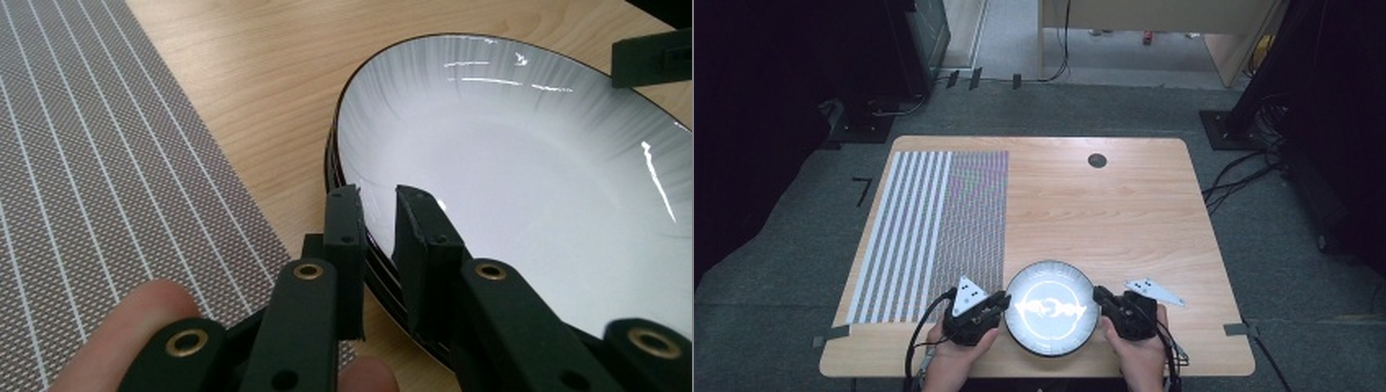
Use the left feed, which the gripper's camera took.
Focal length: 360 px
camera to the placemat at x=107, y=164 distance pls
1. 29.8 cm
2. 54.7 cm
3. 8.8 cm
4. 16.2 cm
4. 16.2 cm
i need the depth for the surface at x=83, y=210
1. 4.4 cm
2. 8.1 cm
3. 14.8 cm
3. 14.8 cm
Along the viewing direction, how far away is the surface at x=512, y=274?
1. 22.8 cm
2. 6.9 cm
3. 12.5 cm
2. 6.9 cm
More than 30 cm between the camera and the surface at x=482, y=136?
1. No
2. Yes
1. No
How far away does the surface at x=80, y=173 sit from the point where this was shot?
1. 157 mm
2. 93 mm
1. 157 mm
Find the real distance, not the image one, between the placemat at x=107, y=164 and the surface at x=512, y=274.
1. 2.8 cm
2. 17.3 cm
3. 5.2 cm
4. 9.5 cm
2. 17.3 cm
